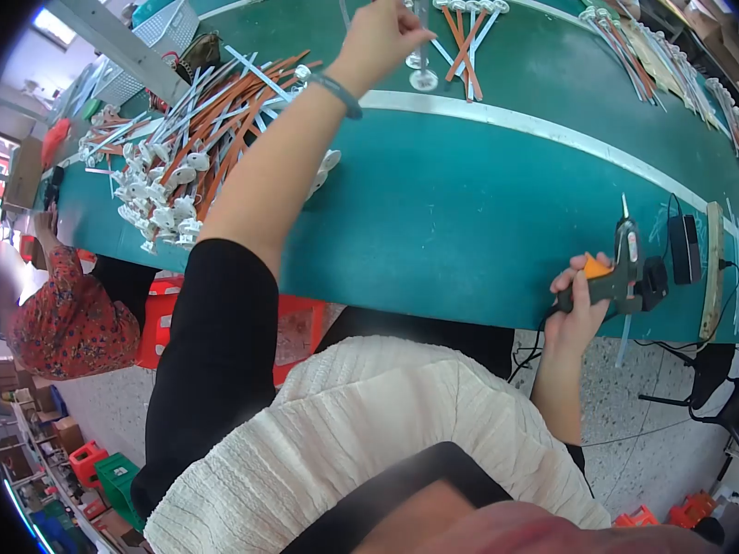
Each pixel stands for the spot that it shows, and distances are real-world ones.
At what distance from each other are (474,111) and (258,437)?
1.551 ft

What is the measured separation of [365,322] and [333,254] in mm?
185

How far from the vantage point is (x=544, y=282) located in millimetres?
346

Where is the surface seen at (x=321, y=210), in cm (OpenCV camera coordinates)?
(-7.1, -9.7, 40.5)

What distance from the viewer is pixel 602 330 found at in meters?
0.263

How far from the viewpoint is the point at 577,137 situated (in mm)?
340

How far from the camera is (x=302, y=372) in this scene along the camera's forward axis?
200mm

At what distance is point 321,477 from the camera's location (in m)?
0.133

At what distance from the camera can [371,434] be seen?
181mm

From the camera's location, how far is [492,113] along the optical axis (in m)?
0.359

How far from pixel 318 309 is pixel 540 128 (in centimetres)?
86.5

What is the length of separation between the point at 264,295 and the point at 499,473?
26.0 cm

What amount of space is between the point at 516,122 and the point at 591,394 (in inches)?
47.23

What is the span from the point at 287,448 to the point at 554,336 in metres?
0.323

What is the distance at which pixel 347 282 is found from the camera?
0.392 meters

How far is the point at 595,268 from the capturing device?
0.251m

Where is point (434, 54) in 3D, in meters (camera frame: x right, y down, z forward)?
(0.108, -0.398, 0.381)

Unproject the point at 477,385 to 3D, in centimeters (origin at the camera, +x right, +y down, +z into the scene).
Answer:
(10.4, 10.6, 24.9)
